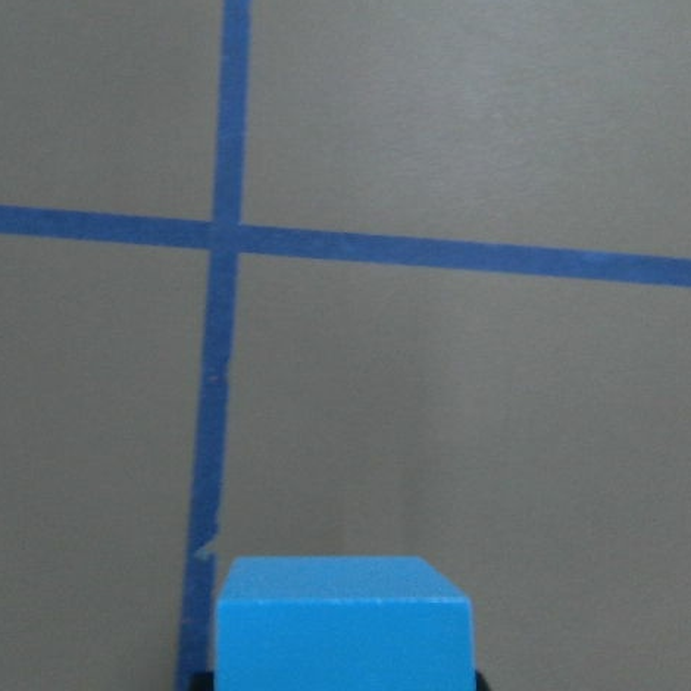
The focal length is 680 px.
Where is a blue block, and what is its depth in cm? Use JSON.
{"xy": [308, 624], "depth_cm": 12.9}
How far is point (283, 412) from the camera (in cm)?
21.9
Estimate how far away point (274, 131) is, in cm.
22.9
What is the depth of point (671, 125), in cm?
23.0
